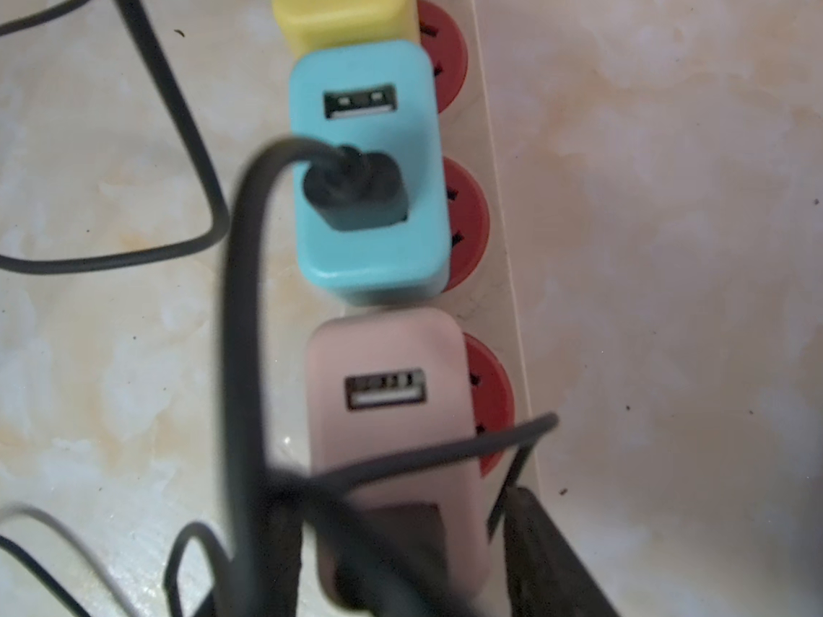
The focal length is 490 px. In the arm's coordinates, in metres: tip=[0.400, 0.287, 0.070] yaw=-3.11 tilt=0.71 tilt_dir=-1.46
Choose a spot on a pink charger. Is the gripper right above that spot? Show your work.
Pink charger: at (388, 429)
Going straight down, the gripper lands at: (416, 471)
Offset right in the picture ~ -0.001 m
Offset up in the picture ~ 0.019 m
Picture right, in the arm's axes = (cos(yaw), sin(yaw)) = (cos(-3.11), sin(-3.11)) = (-1.000, -0.032)
Picture up, in the arm's axes = (-sin(yaw), cos(yaw)) = (0.032, -1.000)
Move = offset right * picture right + offset up * picture up = -0.001 * (-1.000, -0.032) + 0.019 * (0.032, -1.000) = (0.002, -0.019) m
New position = tip + move = (0.400, 0.287) + (0.002, -0.019) = (0.402, 0.268) m
Length of the move = sqrt(0.002**2 + (-0.019)**2) = 0.019 m
Lined up (within 0.02 m)? 0.019 < 0.02, so yes
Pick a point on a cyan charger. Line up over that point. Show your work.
Cyan charger: at (370, 257)
Going straight down, the gripper lands at: (416, 471)
Offset right in the picture ~ -0.005 m
Offset up in the picture ~ 0.044 m
Picture right, in the arm's axes = (cos(yaw), sin(yaw)) = (cos(-3.11), sin(-3.11)) = (-1.000, -0.032)
Picture up, in the arm's axes = (-sin(yaw), cos(yaw)) = (0.032, -1.000)
Move = offset right * picture right + offset up * picture up = -0.005 * (-1.000, -0.032) + 0.044 * (0.032, -1.000) = (0.006, -0.044) m
New position = tip + move = (0.400, 0.287) + (0.006, -0.044) = (0.406, 0.243) m
Length of the move = sqrt(0.006**2 + (-0.044)**2) = 0.044 m
Lined up to begin with (within 0.02 m)? 0.044 >= 0.02, so no
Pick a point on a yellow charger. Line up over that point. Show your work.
Yellow charger: at (341, 3)
Going straight down, the gripper lands at: (416, 471)
Offset right in the picture ~ -0.010 m
Offset up in the picture ~ 0.087 m
Picture right, in the arm's axes = (cos(yaw), sin(yaw)) = (cos(-3.11), sin(-3.11)) = (-1.000, -0.032)
Picture up, in the arm's axes = (-sin(yaw), cos(yaw)) = (0.032, -1.000)
Move = offset right * picture right + offset up * picture up = -0.010 * (-1.000, -0.032) + 0.087 * (0.032, -1.000) = (0.013, -0.087) m
New position = tip + move = (0.400, 0.287) + (0.013, -0.087) = (0.413, 0.200) m
Length of the move = sqrt(0.013**2 + (-0.087)**2) = 0.088 m
Lined up to begin with (within 0.02 m)? 0.088 >= 0.02, so no
